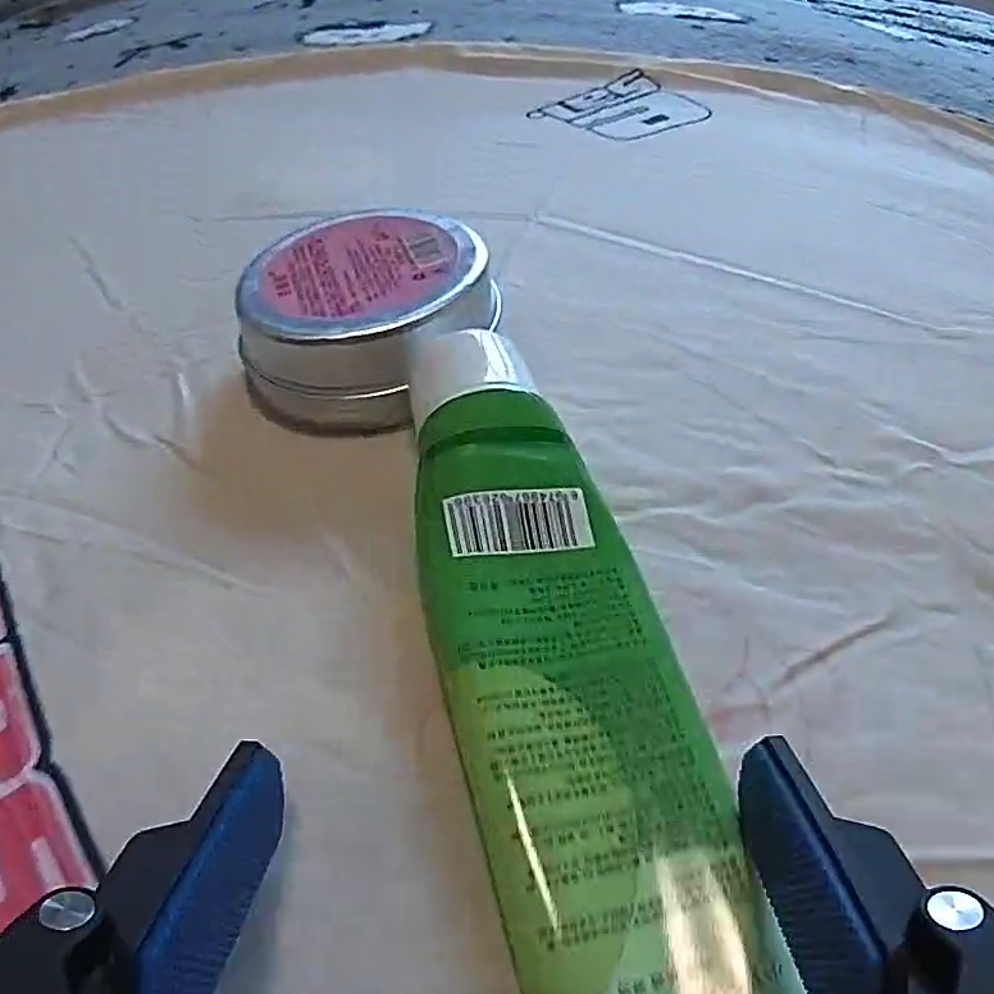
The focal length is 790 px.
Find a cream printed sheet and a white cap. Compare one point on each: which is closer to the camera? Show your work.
Cream printed sheet: pixel (956, 433), depth ≈ 18.2 cm
White cap: pixel (470, 366), depth ≈ 16.2 cm
Comparison: 16.2 < 18.2
Closer: white cap
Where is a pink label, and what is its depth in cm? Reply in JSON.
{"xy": [361, 270], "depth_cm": 18.5}
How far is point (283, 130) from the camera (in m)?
0.330
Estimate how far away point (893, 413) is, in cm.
18.7
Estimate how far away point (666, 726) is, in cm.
12.6
